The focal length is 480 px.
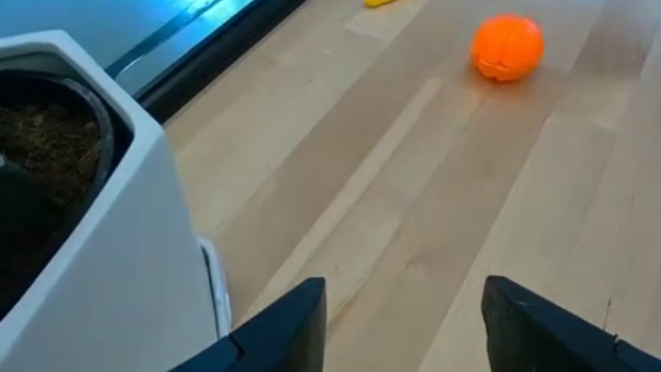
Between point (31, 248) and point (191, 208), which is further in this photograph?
point (191, 208)

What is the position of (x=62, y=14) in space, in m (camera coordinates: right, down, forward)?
(-1.051, -0.673, 1.989)

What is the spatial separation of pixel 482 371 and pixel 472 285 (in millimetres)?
48

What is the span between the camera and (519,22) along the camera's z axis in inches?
13.96

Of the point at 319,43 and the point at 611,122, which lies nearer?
the point at 611,122

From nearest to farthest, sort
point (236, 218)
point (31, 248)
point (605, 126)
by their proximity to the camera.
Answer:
point (31, 248) < point (236, 218) < point (605, 126)

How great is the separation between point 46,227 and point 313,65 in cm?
26.8

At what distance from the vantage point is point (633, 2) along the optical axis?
1.376 feet

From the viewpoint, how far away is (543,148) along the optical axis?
31.7 cm

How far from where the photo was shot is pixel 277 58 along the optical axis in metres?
0.400

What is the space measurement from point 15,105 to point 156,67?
197 mm

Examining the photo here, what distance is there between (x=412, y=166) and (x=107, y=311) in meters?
0.217

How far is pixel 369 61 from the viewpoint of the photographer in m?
0.389

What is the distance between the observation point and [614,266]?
257 millimetres

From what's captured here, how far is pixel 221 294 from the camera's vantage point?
245mm

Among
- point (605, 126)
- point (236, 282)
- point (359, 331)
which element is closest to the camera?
point (359, 331)

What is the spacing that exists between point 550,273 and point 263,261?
0.163m

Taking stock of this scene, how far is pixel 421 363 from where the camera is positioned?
0.759 ft

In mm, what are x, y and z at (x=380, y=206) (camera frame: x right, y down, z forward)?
(31, 13, 296)

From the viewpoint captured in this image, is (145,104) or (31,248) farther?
(145,104)

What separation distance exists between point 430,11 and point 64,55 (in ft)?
1.081

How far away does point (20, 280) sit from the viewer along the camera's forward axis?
0.477 feet

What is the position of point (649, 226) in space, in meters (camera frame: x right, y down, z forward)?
(0.190, 0.024, 0.272)
